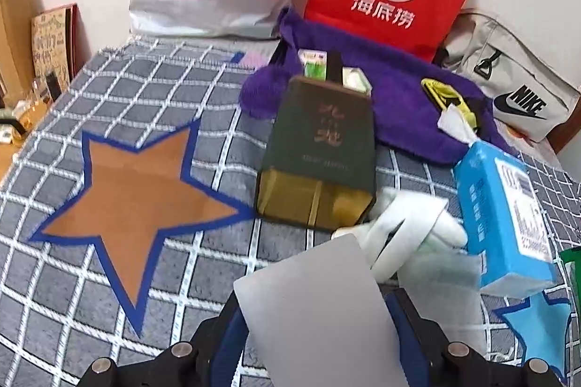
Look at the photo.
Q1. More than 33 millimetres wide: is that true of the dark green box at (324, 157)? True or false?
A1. true

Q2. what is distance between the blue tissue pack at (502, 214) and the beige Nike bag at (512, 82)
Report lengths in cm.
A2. Looks like 34.0 centimetres.

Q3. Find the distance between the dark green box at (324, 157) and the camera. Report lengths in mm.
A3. Approximately 188 millimetres.

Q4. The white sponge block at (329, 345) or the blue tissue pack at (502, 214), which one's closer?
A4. Going with the white sponge block.

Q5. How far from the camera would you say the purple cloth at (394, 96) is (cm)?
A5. The camera is 36.3 centimetres from the purple cloth at (394, 96).

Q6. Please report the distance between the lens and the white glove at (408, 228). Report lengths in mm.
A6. About 209 millimetres.

